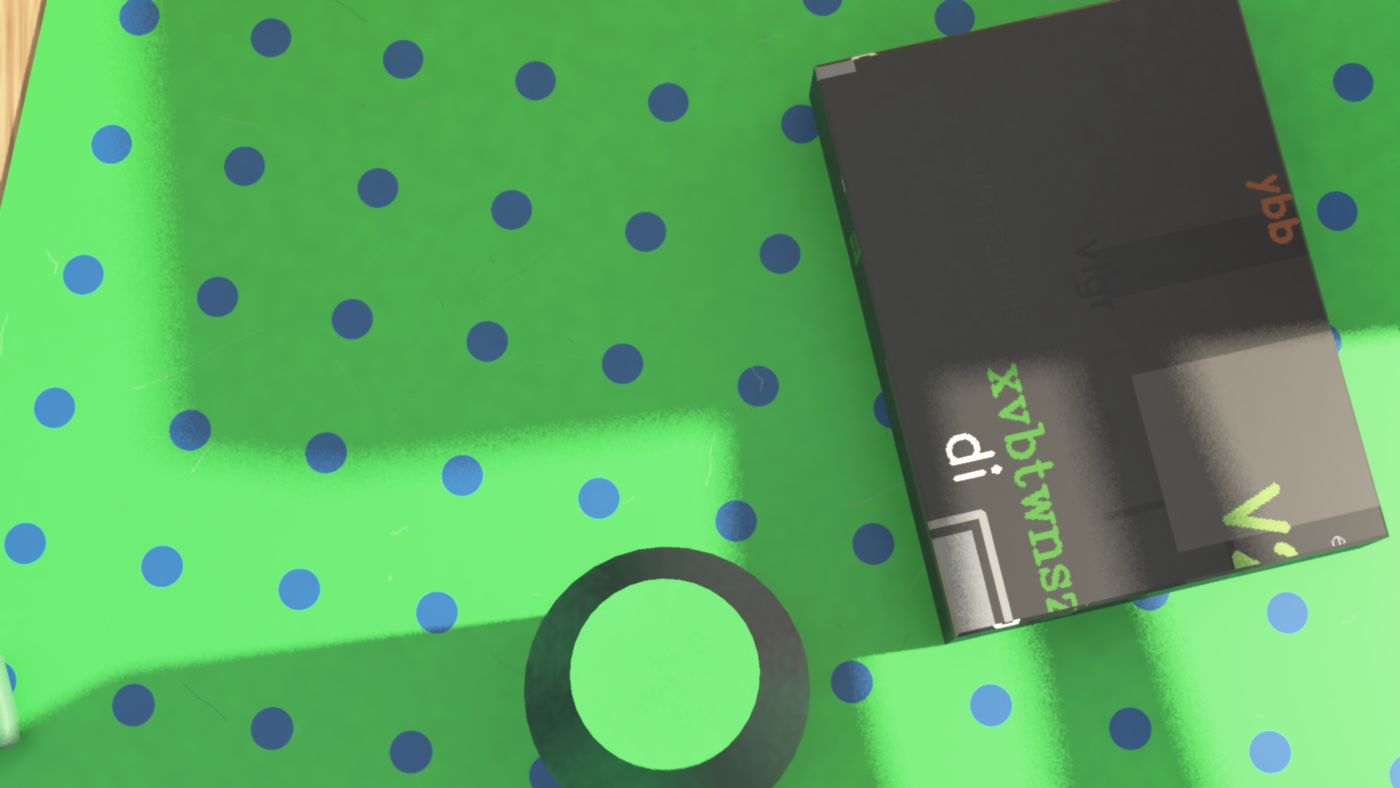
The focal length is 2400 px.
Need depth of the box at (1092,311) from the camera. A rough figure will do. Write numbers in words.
fifty-three centimetres

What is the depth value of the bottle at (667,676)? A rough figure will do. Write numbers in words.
thirty-eight centimetres

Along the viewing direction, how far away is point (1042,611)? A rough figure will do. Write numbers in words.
fifty-two centimetres

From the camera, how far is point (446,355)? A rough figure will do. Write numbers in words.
fifty-five centimetres

